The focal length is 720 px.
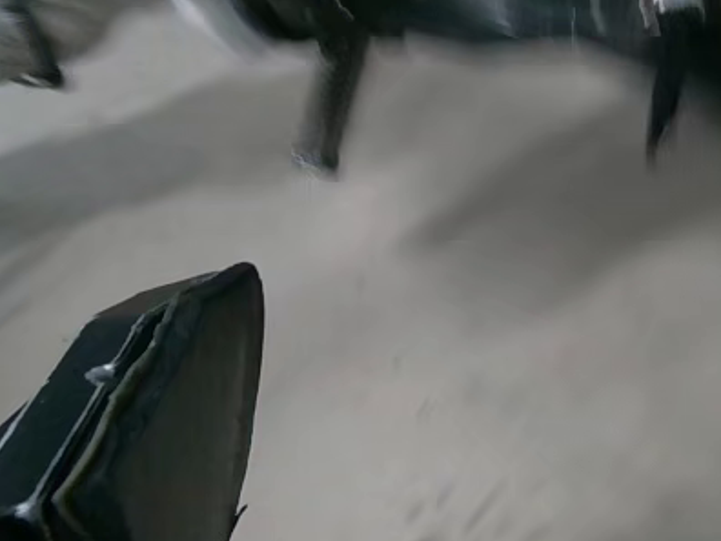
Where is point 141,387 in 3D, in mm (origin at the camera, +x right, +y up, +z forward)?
(-20, -10, 68)

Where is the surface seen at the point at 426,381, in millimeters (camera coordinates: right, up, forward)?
(19, -30, 200)

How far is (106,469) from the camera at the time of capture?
6.2 centimetres

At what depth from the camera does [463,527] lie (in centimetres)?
17.6

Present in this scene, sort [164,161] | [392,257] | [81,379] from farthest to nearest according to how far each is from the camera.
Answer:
[164,161] → [392,257] → [81,379]

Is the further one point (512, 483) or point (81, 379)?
point (512, 483)

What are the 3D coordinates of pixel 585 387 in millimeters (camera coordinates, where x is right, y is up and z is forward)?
(57, -30, 181)

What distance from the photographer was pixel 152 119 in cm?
31.6

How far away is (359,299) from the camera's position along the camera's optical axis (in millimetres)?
224

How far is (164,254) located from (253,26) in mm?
119

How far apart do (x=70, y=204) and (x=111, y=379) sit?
0.260 m

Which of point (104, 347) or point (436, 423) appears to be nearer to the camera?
point (104, 347)

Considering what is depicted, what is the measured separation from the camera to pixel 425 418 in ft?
0.639

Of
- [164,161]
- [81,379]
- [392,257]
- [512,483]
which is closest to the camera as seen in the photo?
[81,379]

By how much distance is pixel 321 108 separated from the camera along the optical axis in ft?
0.644

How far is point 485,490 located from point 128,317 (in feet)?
0.409

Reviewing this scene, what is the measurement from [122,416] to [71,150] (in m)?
0.290

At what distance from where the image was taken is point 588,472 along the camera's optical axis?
169mm

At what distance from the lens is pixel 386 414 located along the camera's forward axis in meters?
0.199

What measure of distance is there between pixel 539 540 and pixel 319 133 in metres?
0.119

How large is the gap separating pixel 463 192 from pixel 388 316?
4.8 cm

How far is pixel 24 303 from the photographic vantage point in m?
0.284
